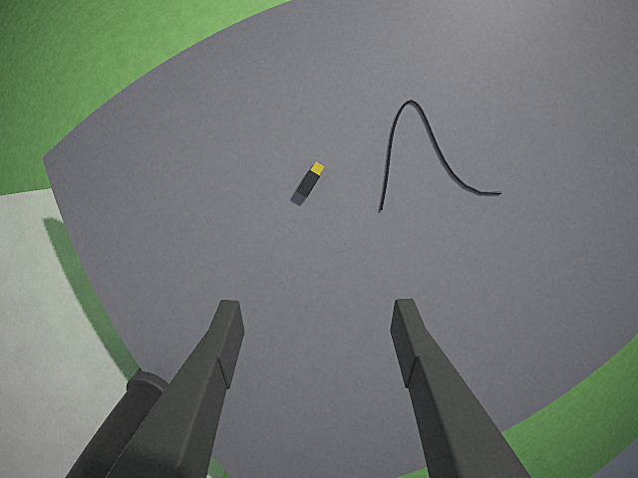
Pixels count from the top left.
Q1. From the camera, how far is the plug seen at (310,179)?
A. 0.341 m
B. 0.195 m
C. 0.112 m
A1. A

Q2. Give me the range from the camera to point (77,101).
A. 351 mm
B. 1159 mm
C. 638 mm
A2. B

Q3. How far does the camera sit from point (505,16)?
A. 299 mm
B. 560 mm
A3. A

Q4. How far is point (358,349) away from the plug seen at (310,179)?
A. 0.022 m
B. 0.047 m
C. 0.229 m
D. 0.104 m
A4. C

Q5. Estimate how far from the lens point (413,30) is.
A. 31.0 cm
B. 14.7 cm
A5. A

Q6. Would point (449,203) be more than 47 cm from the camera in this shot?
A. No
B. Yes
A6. A

